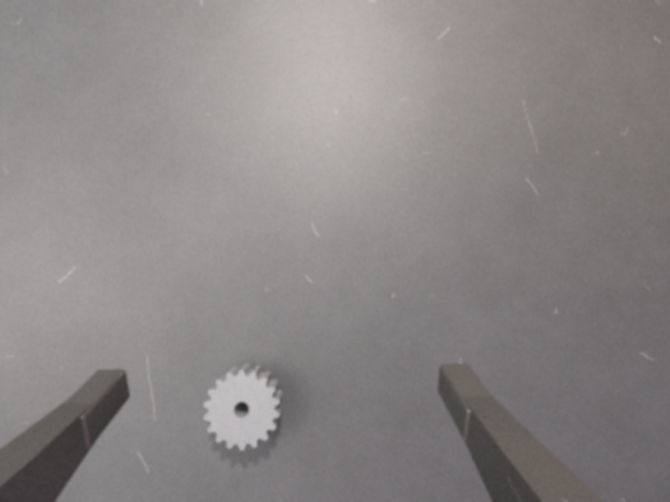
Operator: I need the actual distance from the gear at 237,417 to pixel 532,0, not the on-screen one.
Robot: 0.365 m
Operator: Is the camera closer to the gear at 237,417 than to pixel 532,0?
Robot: yes
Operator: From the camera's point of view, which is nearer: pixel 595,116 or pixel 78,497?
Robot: pixel 78,497
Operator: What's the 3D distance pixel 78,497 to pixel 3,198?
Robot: 0.203 m
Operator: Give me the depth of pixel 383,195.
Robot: 0.260 m
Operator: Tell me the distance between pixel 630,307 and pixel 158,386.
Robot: 0.322 m
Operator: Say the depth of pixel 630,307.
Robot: 0.261 m
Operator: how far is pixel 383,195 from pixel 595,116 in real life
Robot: 0.169 m
